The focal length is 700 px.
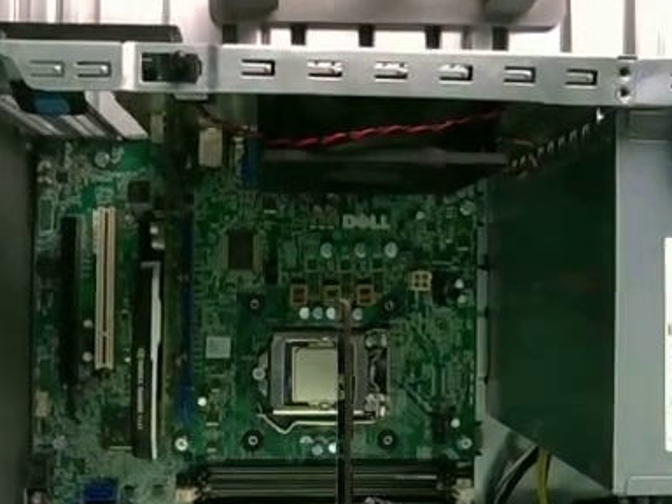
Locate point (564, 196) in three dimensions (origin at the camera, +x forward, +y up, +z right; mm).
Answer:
(300, 23, 97)

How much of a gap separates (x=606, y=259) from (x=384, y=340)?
15.2 centimetres

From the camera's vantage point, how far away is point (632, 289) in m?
0.26

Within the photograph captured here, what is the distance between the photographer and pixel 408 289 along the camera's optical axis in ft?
1.28

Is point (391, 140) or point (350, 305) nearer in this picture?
point (391, 140)

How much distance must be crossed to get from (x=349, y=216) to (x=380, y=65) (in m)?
0.16

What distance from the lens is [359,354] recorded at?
38.5 centimetres

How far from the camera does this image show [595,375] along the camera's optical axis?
268mm

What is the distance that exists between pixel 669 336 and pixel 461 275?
14.8 cm

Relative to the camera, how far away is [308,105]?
0.25 metres

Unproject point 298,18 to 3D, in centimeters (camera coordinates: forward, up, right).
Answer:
(40.0, 13.4, -2.2)

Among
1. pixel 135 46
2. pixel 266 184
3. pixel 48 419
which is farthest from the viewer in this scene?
pixel 48 419

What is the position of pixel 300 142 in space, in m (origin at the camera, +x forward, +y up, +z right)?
(0.243, 0.038, -0.013)

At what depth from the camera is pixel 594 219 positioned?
0.894 ft

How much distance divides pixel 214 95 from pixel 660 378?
0.19 m

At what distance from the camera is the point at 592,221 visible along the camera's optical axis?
0.27 meters

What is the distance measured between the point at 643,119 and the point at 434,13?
18.5 centimetres

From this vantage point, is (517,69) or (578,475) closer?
(517,69)

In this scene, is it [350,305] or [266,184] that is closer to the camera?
[266,184]

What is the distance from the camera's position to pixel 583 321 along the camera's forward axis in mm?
279

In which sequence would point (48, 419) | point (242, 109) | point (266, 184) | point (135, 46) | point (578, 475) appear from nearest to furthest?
point (135, 46), point (242, 109), point (266, 184), point (48, 419), point (578, 475)

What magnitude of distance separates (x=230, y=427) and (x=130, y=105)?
0.18 m

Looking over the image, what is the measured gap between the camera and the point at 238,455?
1.237ft
